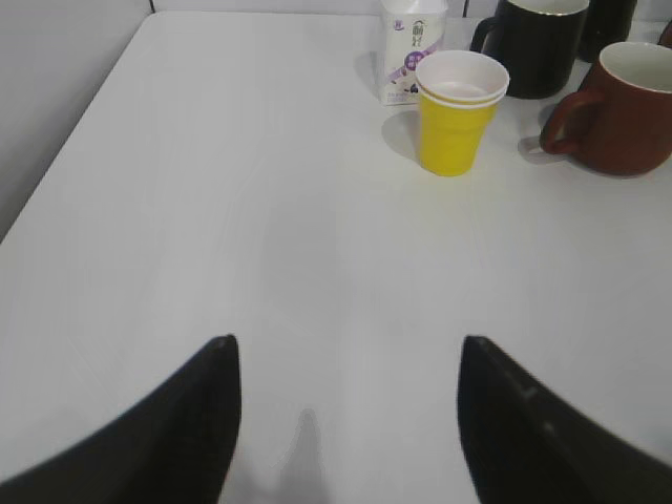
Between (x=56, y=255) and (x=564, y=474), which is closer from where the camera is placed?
(x=564, y=474)

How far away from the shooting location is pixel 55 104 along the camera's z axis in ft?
1.631

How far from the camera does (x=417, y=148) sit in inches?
18.53

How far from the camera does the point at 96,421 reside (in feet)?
0.963

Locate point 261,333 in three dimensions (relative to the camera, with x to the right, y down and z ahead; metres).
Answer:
(-0.048, 0.064, 0.333)

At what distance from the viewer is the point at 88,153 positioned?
461mm

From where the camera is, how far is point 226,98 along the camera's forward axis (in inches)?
20.70

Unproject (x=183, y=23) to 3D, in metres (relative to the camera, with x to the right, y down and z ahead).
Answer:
(-0.188, -0.259, 0.640)

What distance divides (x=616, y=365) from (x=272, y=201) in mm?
268

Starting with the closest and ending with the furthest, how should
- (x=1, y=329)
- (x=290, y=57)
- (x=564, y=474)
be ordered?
(x=564, y=474) → (x=1, y=329) → (x=290, y=57)

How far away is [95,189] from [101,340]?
0.152 metres

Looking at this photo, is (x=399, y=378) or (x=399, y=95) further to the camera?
(x=399, y=95)

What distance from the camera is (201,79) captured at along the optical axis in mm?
551

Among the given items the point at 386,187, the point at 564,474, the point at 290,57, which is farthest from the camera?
the point at 290,57

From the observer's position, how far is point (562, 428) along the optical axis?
0.078 m

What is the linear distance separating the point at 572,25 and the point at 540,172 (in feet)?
0.486

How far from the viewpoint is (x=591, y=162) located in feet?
1.458

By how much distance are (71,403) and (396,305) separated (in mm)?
205

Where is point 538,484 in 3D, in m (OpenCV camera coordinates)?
(0.030, 0.037, 0.078)

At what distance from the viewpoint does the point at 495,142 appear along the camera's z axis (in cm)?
47.8

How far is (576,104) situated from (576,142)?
46 mm

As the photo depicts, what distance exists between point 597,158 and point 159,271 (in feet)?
1.197

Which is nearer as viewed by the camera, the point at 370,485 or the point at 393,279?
the point at 370,485
